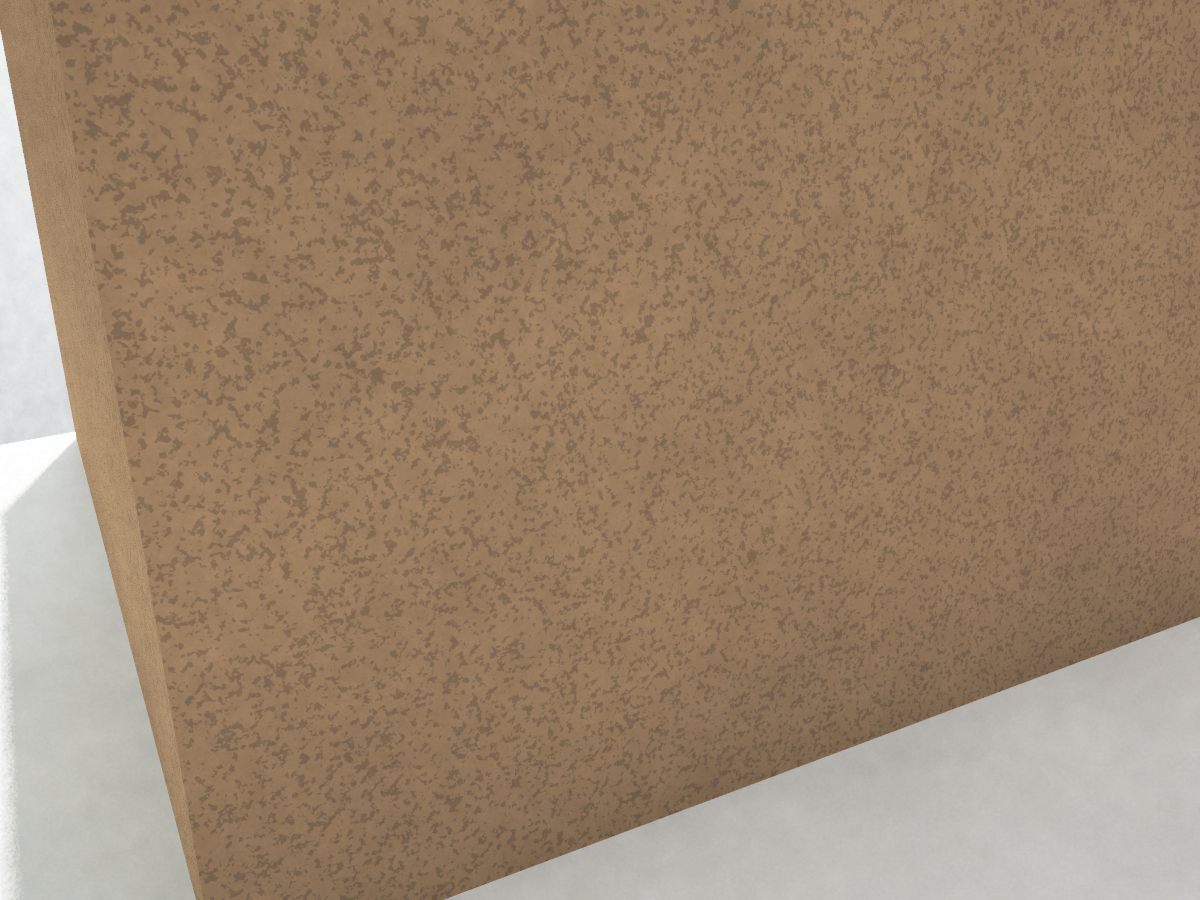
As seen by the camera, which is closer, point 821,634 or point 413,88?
point 413,88

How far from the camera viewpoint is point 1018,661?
29.6cm

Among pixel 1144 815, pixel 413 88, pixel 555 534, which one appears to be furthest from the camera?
pixel 1144 815

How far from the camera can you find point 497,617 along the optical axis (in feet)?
0.696

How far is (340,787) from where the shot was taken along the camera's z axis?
0.206 metres

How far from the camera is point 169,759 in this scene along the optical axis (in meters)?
0.224

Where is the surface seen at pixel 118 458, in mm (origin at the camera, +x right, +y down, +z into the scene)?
(-88, 2, 198)

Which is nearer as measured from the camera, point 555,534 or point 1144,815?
point 555,534

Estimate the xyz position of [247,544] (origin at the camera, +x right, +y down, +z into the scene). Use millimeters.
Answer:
(-60, 16, 184)

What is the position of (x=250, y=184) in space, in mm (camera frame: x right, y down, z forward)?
(-55, -41, 169)

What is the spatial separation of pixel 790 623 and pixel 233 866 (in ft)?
0.420

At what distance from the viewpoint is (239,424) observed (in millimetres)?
178

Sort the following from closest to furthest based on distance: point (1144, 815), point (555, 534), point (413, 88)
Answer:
point (413, 88), point (555, 534), point (1144, 815)

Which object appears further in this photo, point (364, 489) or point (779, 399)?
point (779, 399)

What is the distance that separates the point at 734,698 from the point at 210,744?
0.378ft

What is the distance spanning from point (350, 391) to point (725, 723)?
4.74 inches

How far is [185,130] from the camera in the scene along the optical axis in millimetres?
163

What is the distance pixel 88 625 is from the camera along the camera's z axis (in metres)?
0.346

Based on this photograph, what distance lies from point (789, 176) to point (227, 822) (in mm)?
163

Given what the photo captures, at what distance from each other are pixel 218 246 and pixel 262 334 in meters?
0.015

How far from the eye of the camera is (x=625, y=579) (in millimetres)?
224

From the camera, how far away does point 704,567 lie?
23.4 cm

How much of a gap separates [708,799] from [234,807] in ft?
0.358
